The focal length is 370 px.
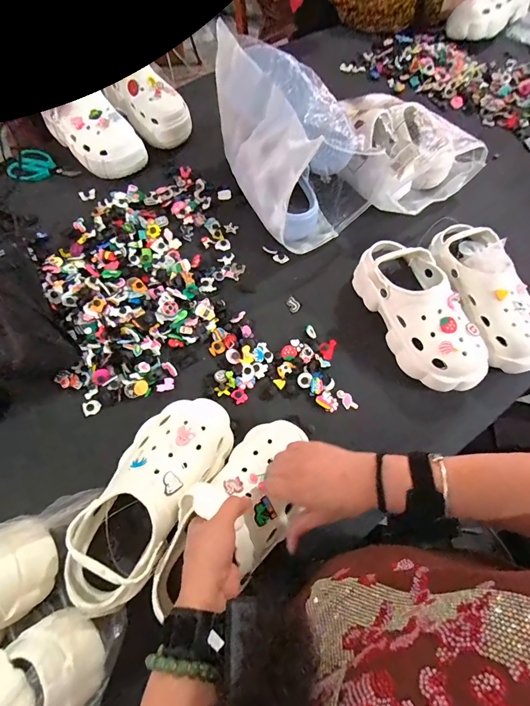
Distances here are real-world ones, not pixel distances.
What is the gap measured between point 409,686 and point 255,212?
690 mm

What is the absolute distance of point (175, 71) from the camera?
199.8cm

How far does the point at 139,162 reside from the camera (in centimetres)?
73.1

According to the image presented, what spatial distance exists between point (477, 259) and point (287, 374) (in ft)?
1.145

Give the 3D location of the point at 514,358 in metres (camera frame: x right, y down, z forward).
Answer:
(0.385, 0.009, 0.563)

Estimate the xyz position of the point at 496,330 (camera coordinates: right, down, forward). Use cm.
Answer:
(35.8, -3.6, 56.7)

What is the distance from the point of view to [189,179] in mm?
743

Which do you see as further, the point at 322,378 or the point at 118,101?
the point at 118,101

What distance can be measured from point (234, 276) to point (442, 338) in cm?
36.0

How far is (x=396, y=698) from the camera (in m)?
0.186

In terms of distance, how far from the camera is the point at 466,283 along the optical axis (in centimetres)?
58.8

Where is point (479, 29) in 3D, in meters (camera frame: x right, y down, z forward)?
(0.542, -0.816, 0.922)

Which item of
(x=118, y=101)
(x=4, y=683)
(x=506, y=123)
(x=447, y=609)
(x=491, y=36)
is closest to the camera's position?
(x=447, y=609)

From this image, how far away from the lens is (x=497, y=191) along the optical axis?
91.5 cm

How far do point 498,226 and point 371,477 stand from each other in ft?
2.920

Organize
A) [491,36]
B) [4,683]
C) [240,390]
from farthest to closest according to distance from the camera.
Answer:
1. [491,36]
2. [240,390]
3. [4,683]

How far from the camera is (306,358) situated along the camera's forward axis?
0.598m

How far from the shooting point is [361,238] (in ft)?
2.342

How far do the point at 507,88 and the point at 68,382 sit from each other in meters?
1.175

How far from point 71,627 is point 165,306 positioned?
0.430 m

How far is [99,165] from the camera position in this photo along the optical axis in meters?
0.708

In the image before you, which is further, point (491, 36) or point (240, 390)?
point (491, 36)

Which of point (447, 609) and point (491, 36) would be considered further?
point (491, 36)
